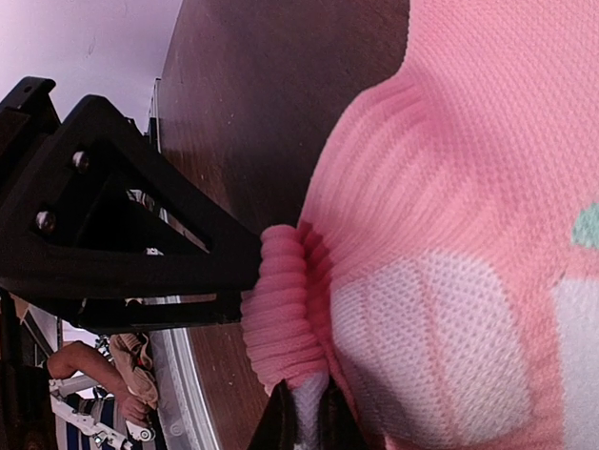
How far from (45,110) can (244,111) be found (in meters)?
0.096

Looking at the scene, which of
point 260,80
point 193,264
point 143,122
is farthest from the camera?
point 143,122

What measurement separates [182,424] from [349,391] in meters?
0.366

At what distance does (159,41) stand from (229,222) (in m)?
0.572

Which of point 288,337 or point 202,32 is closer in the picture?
point 288,337

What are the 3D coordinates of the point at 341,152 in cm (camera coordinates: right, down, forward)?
(1.0, -1.8, 7.6)

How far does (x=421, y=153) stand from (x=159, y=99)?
0.501 meters

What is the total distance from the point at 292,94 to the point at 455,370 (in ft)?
0.343

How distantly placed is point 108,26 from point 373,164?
0.601 metres

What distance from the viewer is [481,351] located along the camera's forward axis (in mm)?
47

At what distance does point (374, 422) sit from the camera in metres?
0.072

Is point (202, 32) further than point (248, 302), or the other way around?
point (202, 32)

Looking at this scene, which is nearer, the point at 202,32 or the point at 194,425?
the point at 202,32

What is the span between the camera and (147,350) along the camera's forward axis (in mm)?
554

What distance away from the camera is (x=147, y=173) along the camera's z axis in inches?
3.39

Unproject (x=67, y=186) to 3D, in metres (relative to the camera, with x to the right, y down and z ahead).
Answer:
(-0.068, -0.011, 0.077)

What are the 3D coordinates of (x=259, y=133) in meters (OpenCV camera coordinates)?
(-0.018, -0.040, 0.139)

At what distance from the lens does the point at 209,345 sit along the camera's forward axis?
214mm

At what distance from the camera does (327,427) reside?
0.249 feet

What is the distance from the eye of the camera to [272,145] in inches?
5.08

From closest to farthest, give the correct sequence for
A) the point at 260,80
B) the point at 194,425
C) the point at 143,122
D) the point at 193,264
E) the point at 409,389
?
the point at 409,389 → the point at 193,264 → the point at 260,80 → the point at 194,425 → the point at 143,122

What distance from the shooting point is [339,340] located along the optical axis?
0.080 m

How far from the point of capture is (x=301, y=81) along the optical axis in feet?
0.361
